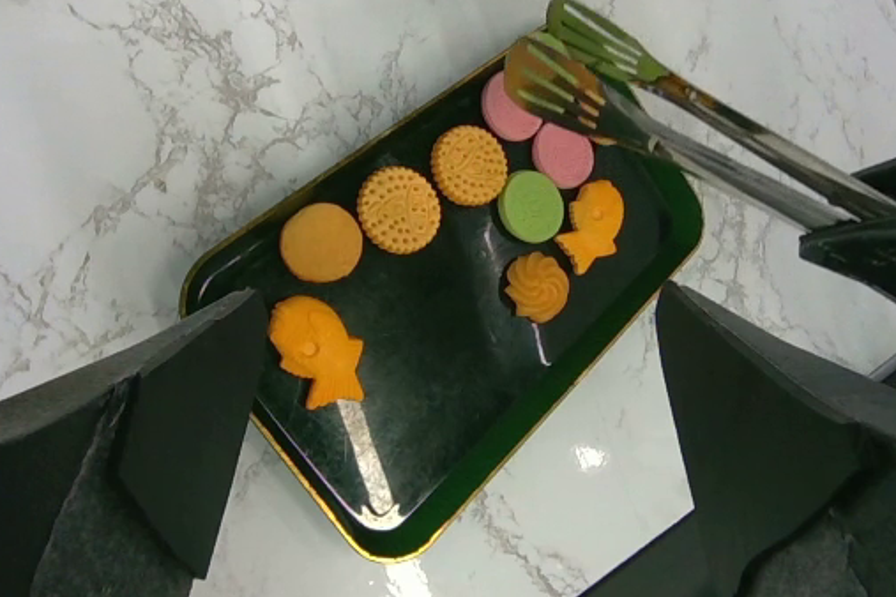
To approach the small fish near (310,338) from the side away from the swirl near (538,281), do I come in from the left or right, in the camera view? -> left
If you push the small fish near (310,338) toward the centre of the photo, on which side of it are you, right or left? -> left
